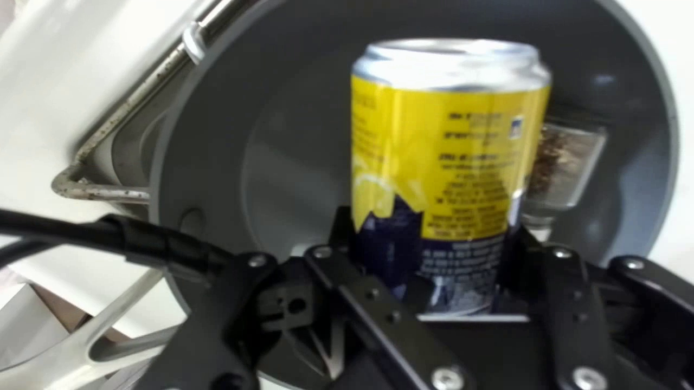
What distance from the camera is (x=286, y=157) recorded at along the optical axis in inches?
7.47

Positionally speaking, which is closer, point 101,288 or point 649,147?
point 649,147

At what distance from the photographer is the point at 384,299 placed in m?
0.092

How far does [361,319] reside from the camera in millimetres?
87

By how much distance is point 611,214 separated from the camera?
189 millimetres

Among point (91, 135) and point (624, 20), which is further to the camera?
point (91, 135)

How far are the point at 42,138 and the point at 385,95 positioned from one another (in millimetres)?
195

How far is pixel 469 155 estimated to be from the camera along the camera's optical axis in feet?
0.357

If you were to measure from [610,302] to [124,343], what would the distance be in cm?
19.1

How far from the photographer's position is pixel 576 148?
0.174 m

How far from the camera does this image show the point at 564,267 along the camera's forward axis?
0.109 meters

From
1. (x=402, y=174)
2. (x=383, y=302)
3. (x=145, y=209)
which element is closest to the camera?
(x=383, y=302)

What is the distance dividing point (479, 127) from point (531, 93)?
16 mm

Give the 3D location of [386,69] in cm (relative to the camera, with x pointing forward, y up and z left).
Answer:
(10.8, 3.5, -1.0)

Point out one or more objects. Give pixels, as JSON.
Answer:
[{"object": "yellow can", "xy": [450, 157]}, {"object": "small glass jar", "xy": [563, 162]}]

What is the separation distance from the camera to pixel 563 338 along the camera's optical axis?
0.081m

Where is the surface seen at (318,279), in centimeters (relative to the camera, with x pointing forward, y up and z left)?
(11.0, -2.3, 0.9)

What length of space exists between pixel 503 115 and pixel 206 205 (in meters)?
0.128
